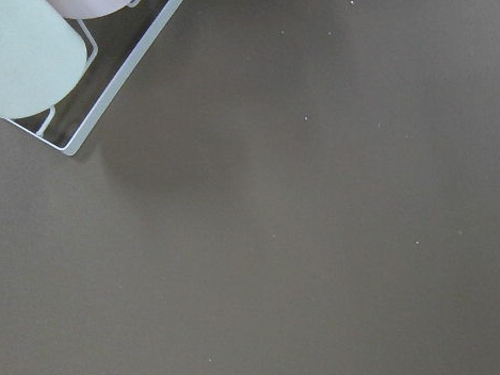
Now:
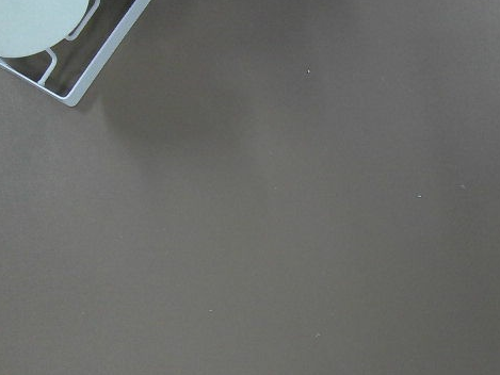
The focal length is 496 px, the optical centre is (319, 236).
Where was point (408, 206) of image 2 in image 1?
[406, 252]
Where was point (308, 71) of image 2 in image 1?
[305, 118]
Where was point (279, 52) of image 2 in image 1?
[277, 99]
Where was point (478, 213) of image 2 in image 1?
[475, 259]
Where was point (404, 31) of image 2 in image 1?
[400, 77]
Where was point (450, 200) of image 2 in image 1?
[447, 247]
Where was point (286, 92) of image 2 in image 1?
[283, 139]
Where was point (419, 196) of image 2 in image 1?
[416, 243]
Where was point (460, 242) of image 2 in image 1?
[458, 289]
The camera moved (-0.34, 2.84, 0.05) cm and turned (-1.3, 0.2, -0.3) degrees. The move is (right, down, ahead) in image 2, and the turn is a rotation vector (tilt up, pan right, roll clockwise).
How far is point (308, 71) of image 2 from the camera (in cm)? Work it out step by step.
Same point in image 1: (305, 118)
Lens distortion: small
Corrected for the turn = (305, 118) rotated by (1.3, -0.2, 0.3) degrees = (304, 106)
Disparity in y = 106 - 71 = 35 px
Pixels from centre = 106 - 236 = -130 px
Depth = (focal length × move down - pixels from centre × move ahead) / disparity = (496 × 2.84 - (-130) × 0.05) / 35 = (1408.64 - (-6.5)) / 35 = 1415.14 / 35 = 40.4 cm
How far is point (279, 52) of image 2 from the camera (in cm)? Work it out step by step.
Same point in image 1: (277, 99)
Lens distortion: small
Corrected for the turn = (277, 99) rotated by (1.3, -0.2, 0.3) degrees = (276, 87)
Disparity in y = 87 - 52 = 35 px
Pixels from centre = 87 - 236 = -149 px
Depth = (focal length × move down - pixels from centre × move ahead) / disparity = (496 × 2.84 - (-149) × 0.05) / 35 = (1408.64 - (-7.45)) / 35 = 1416.09 / 35 = 40.5 cm
